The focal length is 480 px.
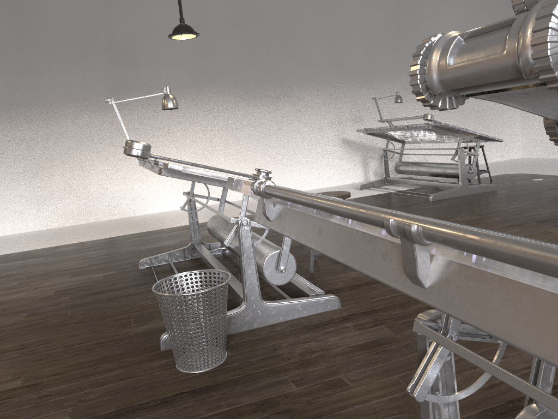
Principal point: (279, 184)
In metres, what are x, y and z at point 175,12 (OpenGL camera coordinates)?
(-1.53, 2.54, -7.15)

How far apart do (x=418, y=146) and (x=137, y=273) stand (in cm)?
625

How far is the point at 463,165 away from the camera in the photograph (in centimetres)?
584

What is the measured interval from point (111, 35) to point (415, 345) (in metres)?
6.28

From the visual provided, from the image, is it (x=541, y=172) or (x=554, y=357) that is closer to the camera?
(x=554, y=357)

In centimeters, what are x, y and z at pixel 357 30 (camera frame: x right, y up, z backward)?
(132, 259, -816)

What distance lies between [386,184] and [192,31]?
161 inches

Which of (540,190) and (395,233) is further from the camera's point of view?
(540,190)

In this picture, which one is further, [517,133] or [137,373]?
[517,133]

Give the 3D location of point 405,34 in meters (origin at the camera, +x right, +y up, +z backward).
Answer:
(2.21, 2.62, -8.47)

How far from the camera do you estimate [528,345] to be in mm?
285

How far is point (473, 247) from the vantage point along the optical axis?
1.00ft

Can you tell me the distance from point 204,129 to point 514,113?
6.08 metres

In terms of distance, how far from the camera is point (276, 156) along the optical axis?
7823 mm

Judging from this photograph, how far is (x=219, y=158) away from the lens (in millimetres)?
7514

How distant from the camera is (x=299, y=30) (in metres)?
7.82

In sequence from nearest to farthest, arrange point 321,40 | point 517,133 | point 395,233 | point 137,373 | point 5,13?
point 395,233 → point 137,373 → point 5,13 → point 321,40 → point 517,133

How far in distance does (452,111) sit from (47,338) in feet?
26.2

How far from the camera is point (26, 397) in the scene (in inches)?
80.2

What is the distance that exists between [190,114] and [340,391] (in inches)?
236

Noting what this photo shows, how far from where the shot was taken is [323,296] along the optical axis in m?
2.64

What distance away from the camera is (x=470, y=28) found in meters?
8.92

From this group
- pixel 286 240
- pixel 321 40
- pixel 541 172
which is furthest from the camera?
pixel 321 40
